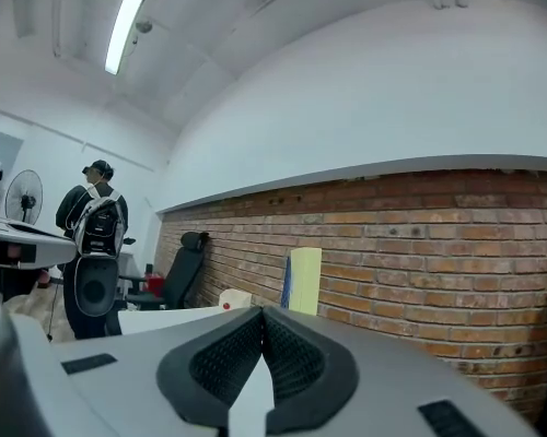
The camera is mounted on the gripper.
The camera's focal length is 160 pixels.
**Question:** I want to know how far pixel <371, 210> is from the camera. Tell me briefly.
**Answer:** From where the picture was taken, pixel <371, 210> is about 63.7 cm away.

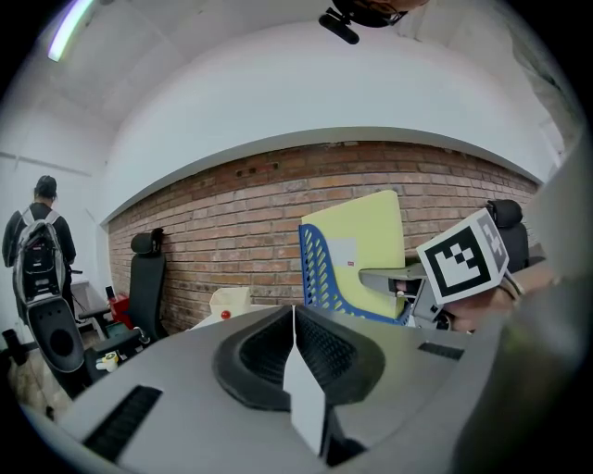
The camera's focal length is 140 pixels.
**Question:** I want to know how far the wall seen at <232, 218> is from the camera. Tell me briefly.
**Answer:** From where the picture was taken, the wall seen at <232, 218> is about 64.5 cm away.

